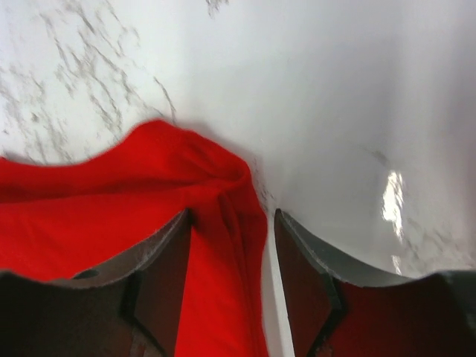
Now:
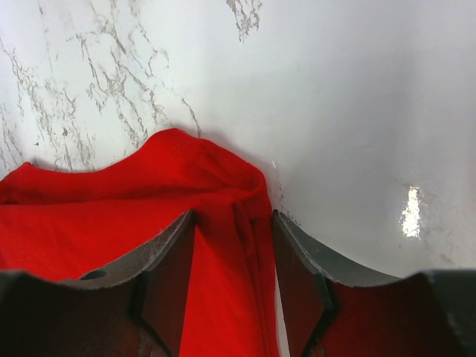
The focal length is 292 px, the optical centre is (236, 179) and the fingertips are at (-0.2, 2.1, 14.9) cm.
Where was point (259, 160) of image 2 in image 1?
[243, 149]
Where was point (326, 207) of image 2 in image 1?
[311, 194]
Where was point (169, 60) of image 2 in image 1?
[140, 38]
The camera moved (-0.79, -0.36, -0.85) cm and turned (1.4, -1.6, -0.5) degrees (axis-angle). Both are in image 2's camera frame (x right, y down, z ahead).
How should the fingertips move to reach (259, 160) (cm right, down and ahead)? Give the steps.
Same point in image 1: (243, 149)
Lens distortion: small
With the camera's turn undone = (243, 149) rotated by (-1.4, 1.6, 0.5) degrees = (251, 156)
Parallax in x = 251 - 259 = -8 px, too small to triangulate
Depth ~ 15.2 cm
Right of the camera = (x - centre x) * depth / focal length = (259 - 236) * 15.2 / 292 = 1.2 cm
Down from the camera = (y - centre y) * depth / focal length = (160 - 179) * 15.2 / 292 = -1.0 cm
Offset = (right, down, depth) - fingertips = (1.2, -1.0, 15.2) - (-0.2, 2.1, 14.9) = (1.4, -3.1, 0.3) cm
Between the fingers? no
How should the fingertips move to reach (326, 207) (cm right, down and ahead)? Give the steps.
Same point in image 1: (311, 194)
Lens distortion: small
With the camera's turn undone = (311, 194) rotated by (-1.4, 1.6, 0.5) degrees = (320, 202)
Parallax in x = 320 - 326 = -6 px, too small to triangulate
Depth ~ 14.1 cm
Right of the camera = (x - centre x) * depth / focal length = (326 - 236) * 14.1 / 292 = 4.3 cm
Down from the camera = (y - centre y) * depth / focal length = (207 - 179) * 14.1 / 292 = 1.4 cm
Offset = (right, down, depth) - fingertips = (4.3, 1.4, 14.1) - (-0.2, 2.1, 14.9) = (4.5, -0.7, -0.8) cm
Between the fingers? maybe
